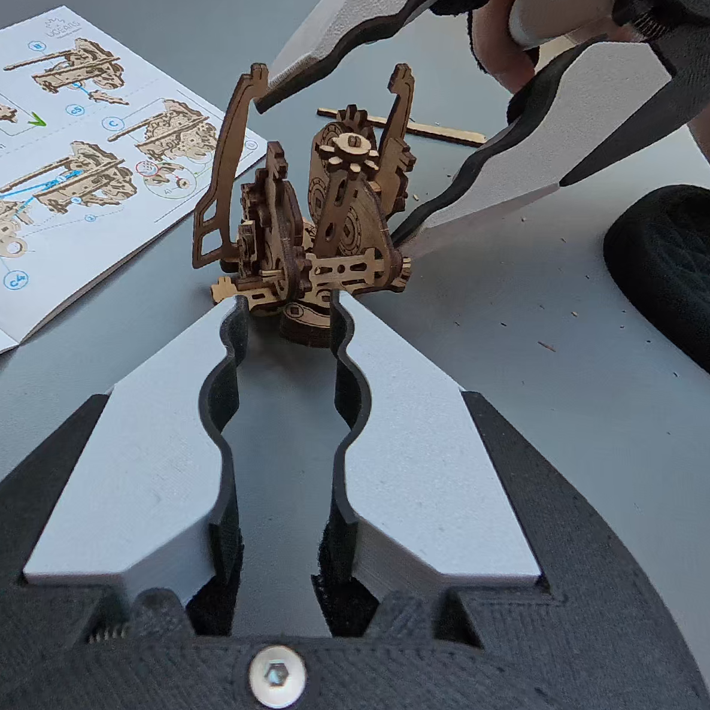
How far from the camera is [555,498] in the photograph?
0.259ft

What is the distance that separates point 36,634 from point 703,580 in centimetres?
22.9

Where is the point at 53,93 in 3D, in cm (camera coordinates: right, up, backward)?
(-14.1, 12.2, -20.4)

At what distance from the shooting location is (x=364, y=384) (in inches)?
3.87

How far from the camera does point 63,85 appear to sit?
209 millimetres

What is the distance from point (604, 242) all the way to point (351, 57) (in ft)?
0.62

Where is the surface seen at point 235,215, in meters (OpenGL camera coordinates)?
(-0.054, 0.062, -0.206)

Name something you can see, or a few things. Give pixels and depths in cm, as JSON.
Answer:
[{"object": "wooden model", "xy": [300, 220], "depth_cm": 14.6}, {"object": "grey table", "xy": [526, 389], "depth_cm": 21.9}]

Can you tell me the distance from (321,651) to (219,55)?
29.6 cm

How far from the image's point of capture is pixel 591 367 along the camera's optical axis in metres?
0.24

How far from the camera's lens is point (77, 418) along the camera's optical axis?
83mm

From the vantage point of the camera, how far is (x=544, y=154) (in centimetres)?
15.8

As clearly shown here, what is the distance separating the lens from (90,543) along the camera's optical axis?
64mm

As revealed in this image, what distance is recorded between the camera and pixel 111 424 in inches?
3.26

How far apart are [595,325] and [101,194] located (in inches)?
9.36
